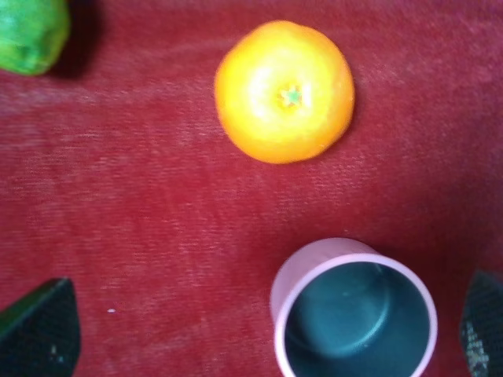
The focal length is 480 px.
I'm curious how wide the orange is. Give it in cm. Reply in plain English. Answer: About 7.2 cm, judging by the image.
